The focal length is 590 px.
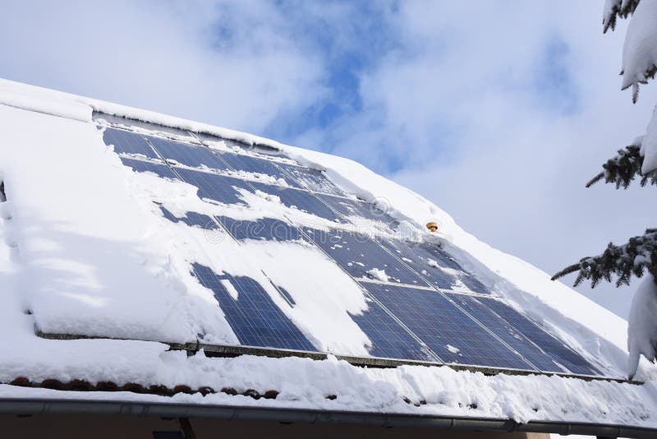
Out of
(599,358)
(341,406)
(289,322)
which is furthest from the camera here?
(599,358)

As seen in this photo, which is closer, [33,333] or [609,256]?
[33,333]

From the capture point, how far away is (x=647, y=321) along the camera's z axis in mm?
5074

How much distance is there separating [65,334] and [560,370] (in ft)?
16.6

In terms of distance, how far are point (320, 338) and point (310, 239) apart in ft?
8.24

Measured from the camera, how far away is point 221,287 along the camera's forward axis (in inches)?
213

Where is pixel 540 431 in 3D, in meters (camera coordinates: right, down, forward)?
(1.91, 1.90, 5.32)

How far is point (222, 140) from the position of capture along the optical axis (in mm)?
11906

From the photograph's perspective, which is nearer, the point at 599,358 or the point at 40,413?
the point at 40,413

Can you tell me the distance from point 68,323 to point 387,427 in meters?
2.50

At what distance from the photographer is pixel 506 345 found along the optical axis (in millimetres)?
6664

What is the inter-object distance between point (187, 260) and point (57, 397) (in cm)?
228

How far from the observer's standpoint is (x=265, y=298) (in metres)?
5.57

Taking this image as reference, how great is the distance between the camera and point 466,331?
6.61 metres

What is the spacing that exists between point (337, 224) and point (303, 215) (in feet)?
1.77

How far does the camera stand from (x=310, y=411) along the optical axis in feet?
14.0

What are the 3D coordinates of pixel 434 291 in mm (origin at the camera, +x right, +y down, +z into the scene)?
(1343, 907, 7461)

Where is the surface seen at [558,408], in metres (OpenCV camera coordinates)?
(2.18, 1.79, 5.61)

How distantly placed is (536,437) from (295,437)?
10.6 ft

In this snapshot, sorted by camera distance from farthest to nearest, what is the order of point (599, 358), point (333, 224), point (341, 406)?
point (333, 224)
point (599, 358)
point (341, 406)

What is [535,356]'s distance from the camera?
21.9 ft

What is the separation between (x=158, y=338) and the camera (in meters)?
4.33

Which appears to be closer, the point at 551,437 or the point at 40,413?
the point at 40,413
